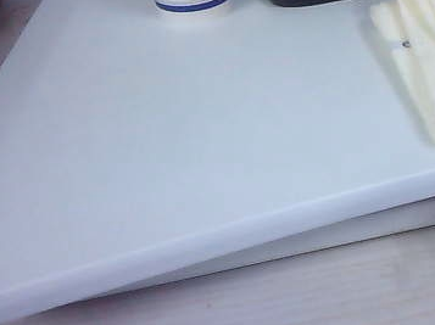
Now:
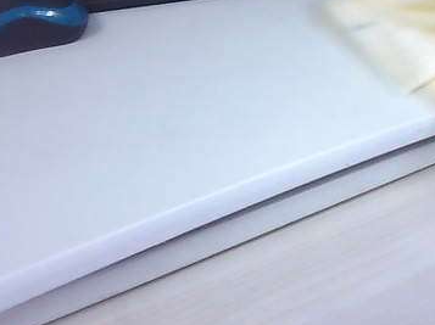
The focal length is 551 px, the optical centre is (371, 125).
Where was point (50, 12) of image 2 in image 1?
out of view
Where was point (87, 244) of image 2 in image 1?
[395, 180]
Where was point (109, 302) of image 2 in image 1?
[396, 237]
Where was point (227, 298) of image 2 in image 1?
out of view
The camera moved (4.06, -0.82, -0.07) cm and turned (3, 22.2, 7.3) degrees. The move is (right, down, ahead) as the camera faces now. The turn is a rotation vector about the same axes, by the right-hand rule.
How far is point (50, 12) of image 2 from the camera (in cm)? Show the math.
Same point in image 1: out of view, so can't triangulate
Depth by eye ~ 37.5 cm
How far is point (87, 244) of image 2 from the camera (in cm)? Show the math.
Same point in image 1: (395, 180)
Lens distortion: small
Corrected for the turn = (395, 180) rotated by (-3, -22.2, -7.3) degrees = (183, 224)
Parallax in x = 183 - 87 = 96 px
Pixels from centre = 183 - 371 = -188 px
Depth = (focal length * move right - pixels from centre * move ahead) / parallax = (551 * 4.06 - (-188) * (-0.07)) / 96 = (2237.06 - 13.16) / 96 = 2223.9 / 96 = 23.2 cm
